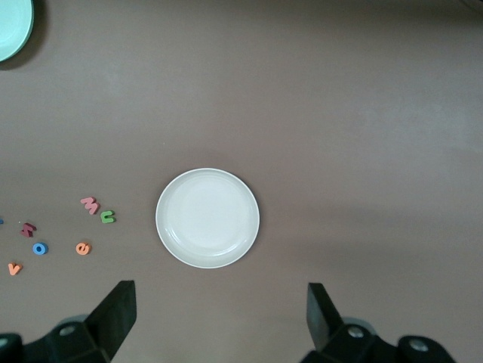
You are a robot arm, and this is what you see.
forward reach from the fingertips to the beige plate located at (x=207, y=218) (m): 0.412
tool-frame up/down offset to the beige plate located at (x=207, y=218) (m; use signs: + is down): 0.058
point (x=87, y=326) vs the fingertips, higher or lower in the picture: lower
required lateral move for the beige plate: left
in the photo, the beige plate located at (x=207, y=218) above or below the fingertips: above
